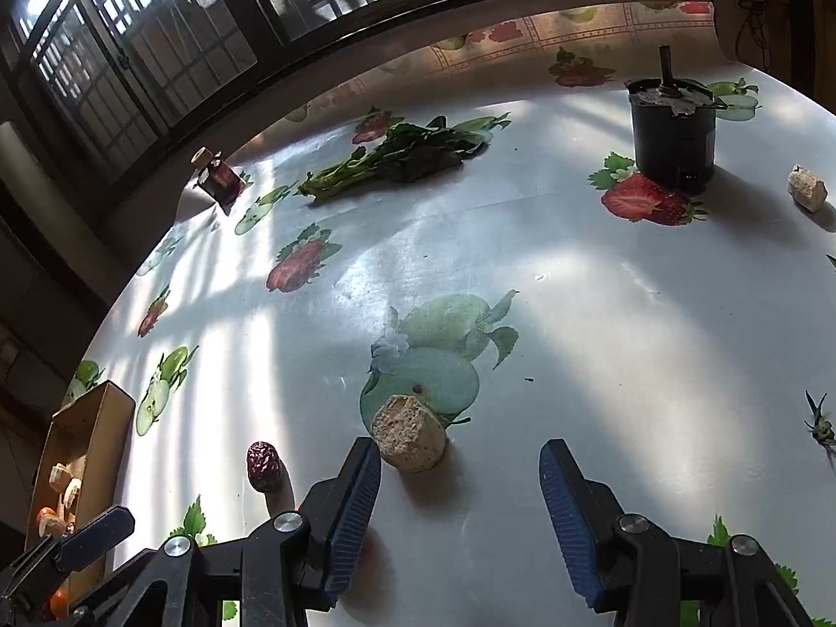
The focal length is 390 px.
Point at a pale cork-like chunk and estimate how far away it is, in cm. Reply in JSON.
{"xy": [410, 433], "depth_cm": 14.8}
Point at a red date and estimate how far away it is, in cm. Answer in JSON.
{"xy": [264, 465], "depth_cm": 16.9}
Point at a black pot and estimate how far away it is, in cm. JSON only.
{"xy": [674, 135], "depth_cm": 18.2}
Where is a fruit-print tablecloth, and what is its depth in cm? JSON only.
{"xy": [623, 320], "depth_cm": 16.9}
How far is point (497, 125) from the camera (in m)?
0.330
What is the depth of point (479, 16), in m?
0.783
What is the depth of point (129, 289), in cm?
44.5
